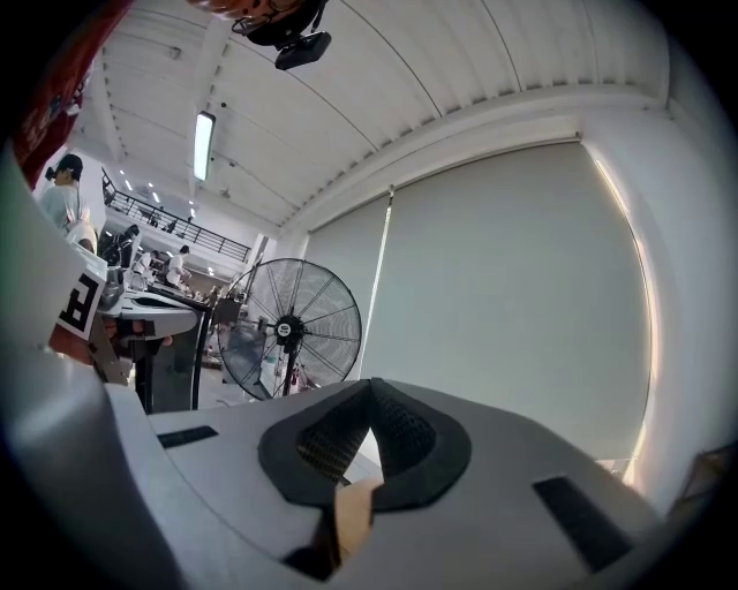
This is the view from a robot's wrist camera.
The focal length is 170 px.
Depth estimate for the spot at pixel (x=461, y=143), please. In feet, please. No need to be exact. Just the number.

3

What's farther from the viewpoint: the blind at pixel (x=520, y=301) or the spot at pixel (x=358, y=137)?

spot at pixel (x=358, y=137)

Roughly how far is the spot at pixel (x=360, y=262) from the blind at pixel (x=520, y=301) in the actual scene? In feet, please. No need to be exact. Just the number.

4

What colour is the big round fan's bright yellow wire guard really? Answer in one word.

Black

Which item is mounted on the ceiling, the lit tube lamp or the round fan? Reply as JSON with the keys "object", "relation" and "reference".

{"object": "lit tube lamp", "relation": "on", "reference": "ceiling"}

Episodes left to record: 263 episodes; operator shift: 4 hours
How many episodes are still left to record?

There are 263 episodes left to record.

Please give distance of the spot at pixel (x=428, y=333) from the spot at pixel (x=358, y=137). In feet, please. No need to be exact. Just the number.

6

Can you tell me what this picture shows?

A fisheye view past a grey and black gripper shows a large bright room with a black caged fan, pale blinds, a white ceiling and several people working in the background.

